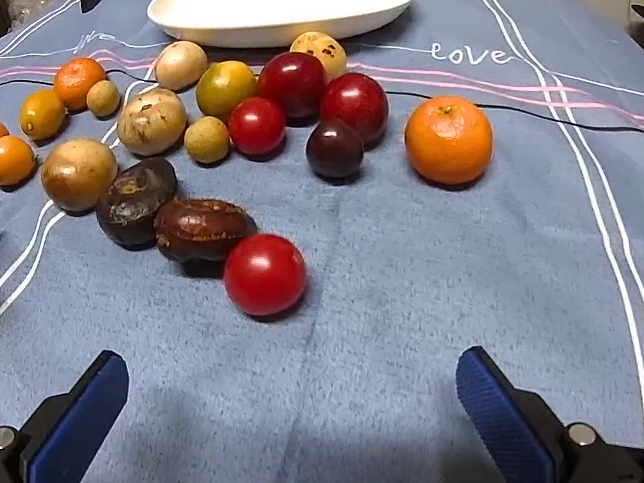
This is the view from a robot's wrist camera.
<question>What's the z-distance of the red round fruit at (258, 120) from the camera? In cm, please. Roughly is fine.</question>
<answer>20 centimetres</answer>
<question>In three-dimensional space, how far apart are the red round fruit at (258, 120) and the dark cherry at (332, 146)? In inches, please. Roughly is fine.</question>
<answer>2 inches</answer>
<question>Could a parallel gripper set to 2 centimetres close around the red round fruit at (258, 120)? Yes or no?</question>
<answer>no</answer>
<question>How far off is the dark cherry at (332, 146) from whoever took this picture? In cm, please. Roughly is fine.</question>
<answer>18 centimetres</answer>
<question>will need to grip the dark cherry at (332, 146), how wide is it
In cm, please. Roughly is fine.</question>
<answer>3 centimetres</answer>
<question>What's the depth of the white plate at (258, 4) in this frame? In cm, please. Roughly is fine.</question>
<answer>36 centimetres</answer>
